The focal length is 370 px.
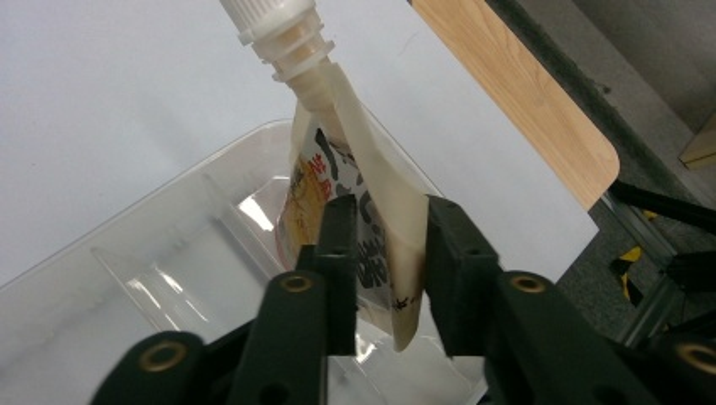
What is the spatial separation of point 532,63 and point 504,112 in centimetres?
6.6

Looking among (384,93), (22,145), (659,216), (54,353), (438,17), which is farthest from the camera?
(659,216)

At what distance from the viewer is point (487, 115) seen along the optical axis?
27.9 cm

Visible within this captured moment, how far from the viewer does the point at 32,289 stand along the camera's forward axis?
153 millimetres

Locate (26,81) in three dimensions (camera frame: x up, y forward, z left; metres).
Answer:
(0.069, 0.209, 0.190)

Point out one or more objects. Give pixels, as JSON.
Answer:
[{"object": "spouted pouch", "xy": [360, 179]}]

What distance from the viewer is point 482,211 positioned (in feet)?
0.841

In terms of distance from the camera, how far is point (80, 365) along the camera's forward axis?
180 millimetres

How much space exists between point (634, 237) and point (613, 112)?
0.401m

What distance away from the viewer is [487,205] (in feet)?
0.848

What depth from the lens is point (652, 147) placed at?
3.814ft

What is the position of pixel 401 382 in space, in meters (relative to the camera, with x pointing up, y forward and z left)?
(-0.103, 0.209, -0.025)

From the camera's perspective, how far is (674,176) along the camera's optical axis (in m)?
1.153

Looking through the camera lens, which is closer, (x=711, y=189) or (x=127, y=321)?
(x=127, y=321)

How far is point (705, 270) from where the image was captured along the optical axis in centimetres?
98.5

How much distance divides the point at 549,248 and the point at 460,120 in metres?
0.113

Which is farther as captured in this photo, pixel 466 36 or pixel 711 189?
pixel 711 189

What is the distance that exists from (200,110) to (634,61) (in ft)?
4.980
